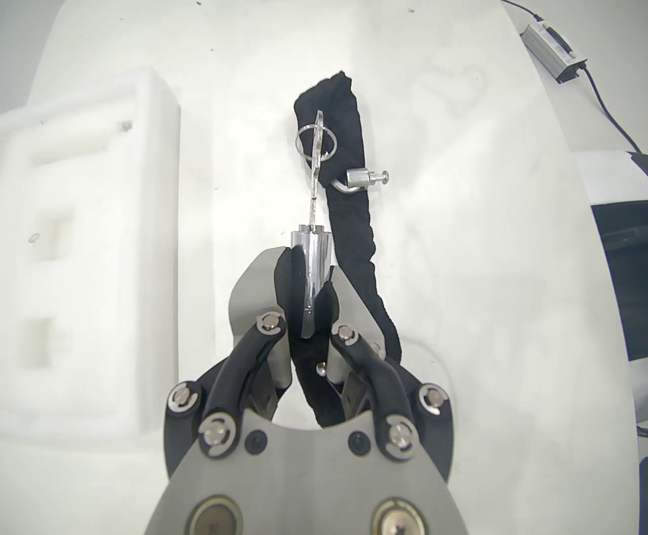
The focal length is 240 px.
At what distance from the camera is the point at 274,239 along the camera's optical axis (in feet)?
0.688

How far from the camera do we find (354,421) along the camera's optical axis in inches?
2.47

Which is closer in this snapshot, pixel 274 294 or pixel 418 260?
pixel 274 294

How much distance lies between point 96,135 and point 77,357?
19.4 centimetres

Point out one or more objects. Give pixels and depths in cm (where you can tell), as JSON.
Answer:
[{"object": "black fabric-covered chain", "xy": [354, 223]}, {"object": "key", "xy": [316, 167]}, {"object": "small power adapter", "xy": [554, 53]}, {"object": "chrome lock cylinder", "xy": [315, 264], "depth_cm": 10.8}]

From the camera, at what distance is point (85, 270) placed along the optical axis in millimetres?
182

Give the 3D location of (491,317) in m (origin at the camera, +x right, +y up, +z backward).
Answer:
(0.143, -0.036, -0.186)

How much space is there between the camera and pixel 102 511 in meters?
0.176

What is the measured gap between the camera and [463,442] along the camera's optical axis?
171 millimetres

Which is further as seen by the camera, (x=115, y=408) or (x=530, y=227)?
(x=530, y=227)

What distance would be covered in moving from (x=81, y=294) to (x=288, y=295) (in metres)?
0.183

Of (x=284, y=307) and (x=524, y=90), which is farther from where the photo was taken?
(x=524, y=90)

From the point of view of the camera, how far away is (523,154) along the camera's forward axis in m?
0.208

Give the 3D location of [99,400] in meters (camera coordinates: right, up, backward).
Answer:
(-0.148, -0.090, -0.160)

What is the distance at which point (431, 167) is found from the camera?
212 mm

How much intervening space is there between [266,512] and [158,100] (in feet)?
0.965

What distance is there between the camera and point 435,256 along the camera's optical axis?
7.78 inches

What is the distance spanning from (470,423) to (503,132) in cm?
25.3
